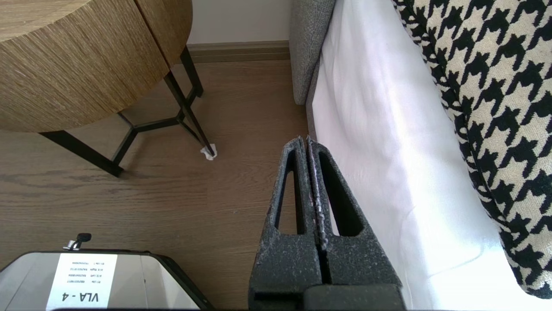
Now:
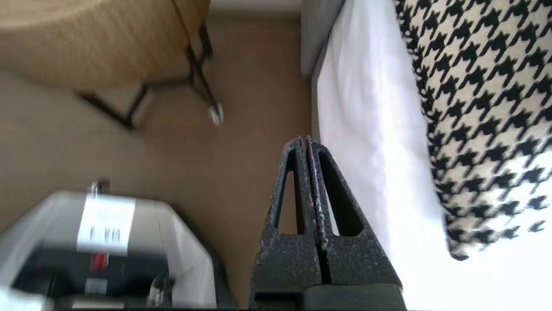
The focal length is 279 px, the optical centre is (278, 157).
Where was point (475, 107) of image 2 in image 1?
[519, 84]
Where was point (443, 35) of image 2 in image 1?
[458, 9]
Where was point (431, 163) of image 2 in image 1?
[470, 166]
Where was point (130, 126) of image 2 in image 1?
[118, 171]
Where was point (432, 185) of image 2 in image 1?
[476, 196]
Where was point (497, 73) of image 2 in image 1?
[541, 39]
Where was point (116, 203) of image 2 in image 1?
[95, 259]
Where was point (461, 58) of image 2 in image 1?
[488, 30]
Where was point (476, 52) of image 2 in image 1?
[506, 19]
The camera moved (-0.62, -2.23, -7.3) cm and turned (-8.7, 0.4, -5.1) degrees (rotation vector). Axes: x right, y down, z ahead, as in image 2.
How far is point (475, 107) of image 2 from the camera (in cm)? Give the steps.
Match in image 1: (519, 84)
Lens distortion: small
With the camera's turn undone = (519, 84) rotated by (8.7, -0.4, 5.1) degrees = (535, 60)
Disparity in x = 535 - 475 = 60 px
Pixels from centre = 535 - 278 = 257 px
Depth = (focal length · move right - pixels from centre · move ahead) / disparity = (279 · (-0.62) - 257 · (-7.3)) / 60 = (-172.98 - (-1876.1)) / 60 = 1703.12 / 60 = 28.4 cm
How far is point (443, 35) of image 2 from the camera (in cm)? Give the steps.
Match in image 1: (458, 9)
Lens distortion: small
With the camera's turn undone = (458, 9) rotated by (8.7, -0.4, 5.1) degrees = (488, -31)
Disparity in y = -31 - 35 = -66 px
Pixels from centre = -31 - 157 = -188 px
Depth = (focal length · move down - pixels from centre · move ahead) / disparity = (279 · (-2.23) - (-188) · (-7.3)) / (-66) = (-622.17 - 1372.4) / (-66) = -1994.57 / (-66) = 30.2 cm
